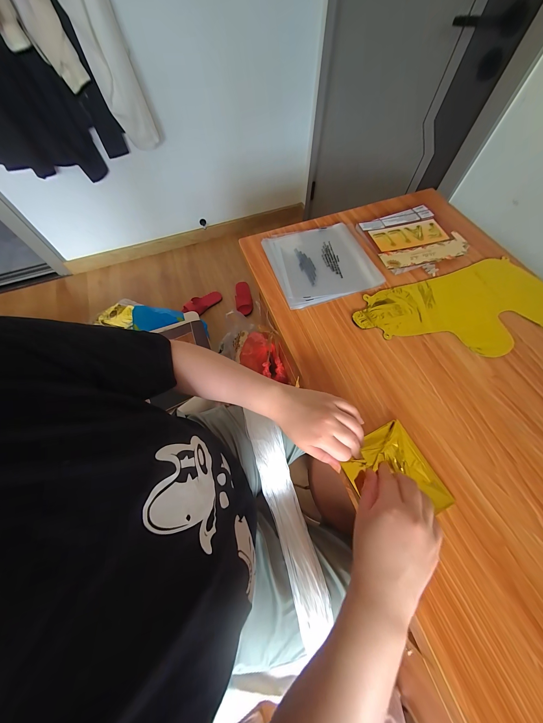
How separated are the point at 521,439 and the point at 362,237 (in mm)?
479

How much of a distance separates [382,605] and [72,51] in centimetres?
161.4

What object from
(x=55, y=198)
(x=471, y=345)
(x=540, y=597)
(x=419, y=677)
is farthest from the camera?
(x=55, y=198)

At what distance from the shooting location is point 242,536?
0.363 m

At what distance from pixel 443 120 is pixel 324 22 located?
66.6 centimetres

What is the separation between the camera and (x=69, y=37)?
0.793 m

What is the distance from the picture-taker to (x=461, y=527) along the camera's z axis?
303 millimetres

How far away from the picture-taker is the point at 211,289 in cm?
152.0

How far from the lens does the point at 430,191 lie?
24.75 inches

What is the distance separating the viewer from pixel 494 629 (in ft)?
0.867

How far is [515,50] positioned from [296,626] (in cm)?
125.4

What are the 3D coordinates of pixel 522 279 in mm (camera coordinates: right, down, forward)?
(529, -173, 491)

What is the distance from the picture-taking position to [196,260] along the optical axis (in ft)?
5.084

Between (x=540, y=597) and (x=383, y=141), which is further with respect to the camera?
(x=383, y=141)

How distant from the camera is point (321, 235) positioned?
54.4 cm

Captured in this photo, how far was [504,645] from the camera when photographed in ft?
0.848

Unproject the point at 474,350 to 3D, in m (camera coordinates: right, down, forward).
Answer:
(0.364, -0.019, 0.417)

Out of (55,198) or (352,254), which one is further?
(55,198)

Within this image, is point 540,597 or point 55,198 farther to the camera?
point 55,198

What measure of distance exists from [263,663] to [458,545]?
1.264ft

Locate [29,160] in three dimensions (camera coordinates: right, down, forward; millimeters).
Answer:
(-997, -831, 960)

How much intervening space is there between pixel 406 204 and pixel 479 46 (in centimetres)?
39.7

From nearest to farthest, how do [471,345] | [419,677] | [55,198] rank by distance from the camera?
[471,345], [419,677], [55,198]
